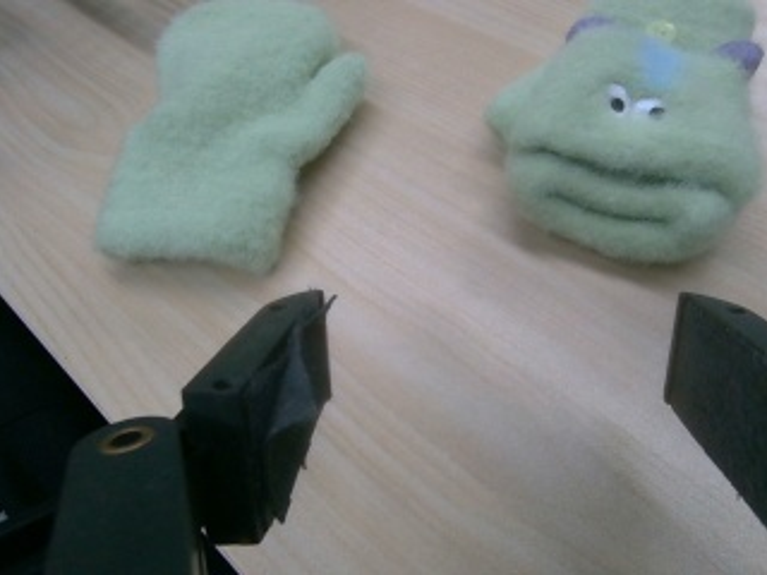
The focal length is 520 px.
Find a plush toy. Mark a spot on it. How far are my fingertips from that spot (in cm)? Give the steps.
Where the fingertips would meet: at (490, 317), depth: about 11.2 cm
Plush toy: at (621, 125), depth: about 14.4 cm
Forward = object depth - fingertip depth = 14.4 - 11.2 = 3.2 cm
Right of the fingertips: about 3.9 cm
Down from the fingertips: about -5.1 cm
Straight-line distance = sqrt(forward^2 + right^2 + down^2) = sqrt(3.2^2 + 3.9^2 + (-5.1)^2) = 7.2 cm
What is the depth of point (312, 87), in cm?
18.1
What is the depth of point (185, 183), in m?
0.16
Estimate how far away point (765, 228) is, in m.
0.15
